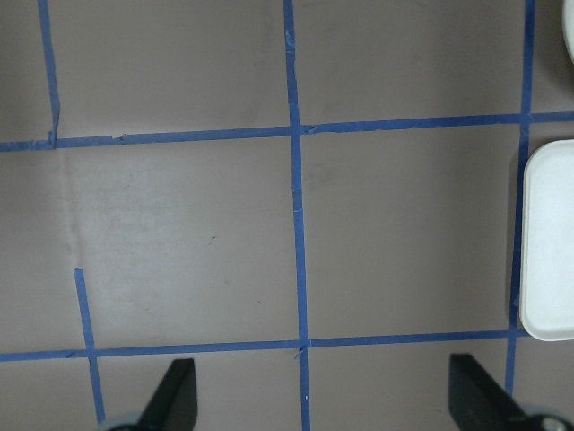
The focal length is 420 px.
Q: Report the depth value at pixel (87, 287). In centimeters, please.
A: 46.7
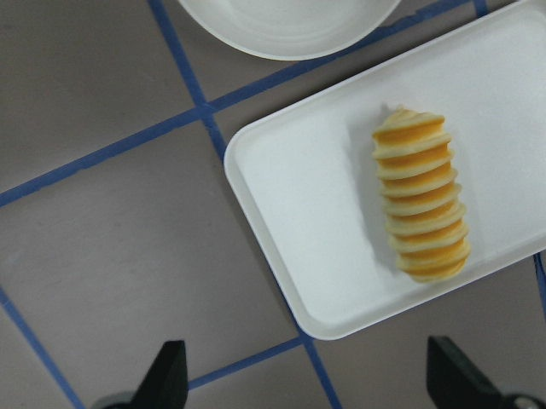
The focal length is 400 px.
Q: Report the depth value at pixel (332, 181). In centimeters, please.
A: 35.4
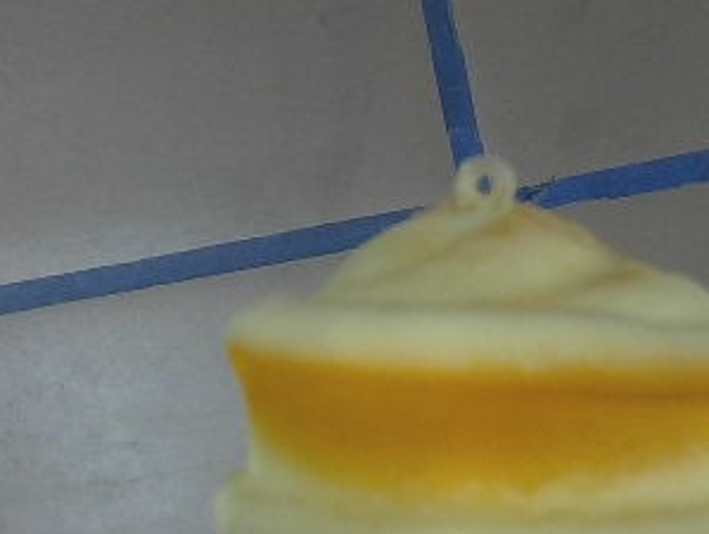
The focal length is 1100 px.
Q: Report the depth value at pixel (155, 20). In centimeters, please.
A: 36.4
